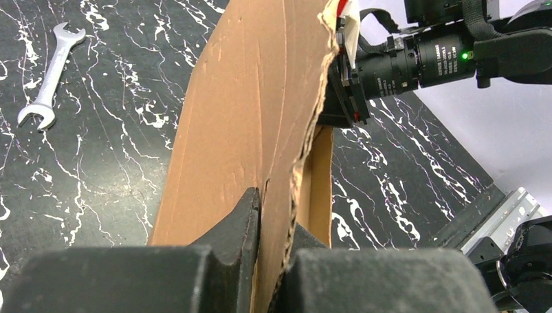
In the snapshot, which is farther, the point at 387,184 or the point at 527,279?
the point at 387,184

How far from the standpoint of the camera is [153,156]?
0.354m

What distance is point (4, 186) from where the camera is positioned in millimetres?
279

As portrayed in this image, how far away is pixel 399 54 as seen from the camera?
0.300 meters

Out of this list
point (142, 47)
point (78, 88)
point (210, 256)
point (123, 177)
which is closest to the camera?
point (210, 256)

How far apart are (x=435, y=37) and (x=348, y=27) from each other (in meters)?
0.081

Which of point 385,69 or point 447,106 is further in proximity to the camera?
point 447,106

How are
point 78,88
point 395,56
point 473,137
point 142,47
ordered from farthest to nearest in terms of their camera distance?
point 473,137 > point 142,47 > point 78,88 > point 395,56

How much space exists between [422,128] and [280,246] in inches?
23.38

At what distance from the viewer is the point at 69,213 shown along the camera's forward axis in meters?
0.288

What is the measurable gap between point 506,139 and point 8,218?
2.513ft

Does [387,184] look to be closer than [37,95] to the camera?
No

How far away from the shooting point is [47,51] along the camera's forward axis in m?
0.377

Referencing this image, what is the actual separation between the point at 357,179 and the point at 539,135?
0.366 meters

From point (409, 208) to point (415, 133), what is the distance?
179 millimetres

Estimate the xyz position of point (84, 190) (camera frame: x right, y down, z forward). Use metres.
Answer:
(-0.203, 0.036, 0.305)

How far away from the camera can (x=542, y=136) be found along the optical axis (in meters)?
0.538

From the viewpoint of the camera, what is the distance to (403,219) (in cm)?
44.7

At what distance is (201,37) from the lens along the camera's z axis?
500 mm

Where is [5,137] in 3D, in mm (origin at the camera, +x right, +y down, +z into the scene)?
(-288, -21, 303)

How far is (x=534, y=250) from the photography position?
1.067 ft

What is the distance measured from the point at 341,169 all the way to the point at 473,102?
0.346 m

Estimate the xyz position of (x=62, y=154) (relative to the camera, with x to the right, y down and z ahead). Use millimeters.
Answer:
(-234, -2, 316)
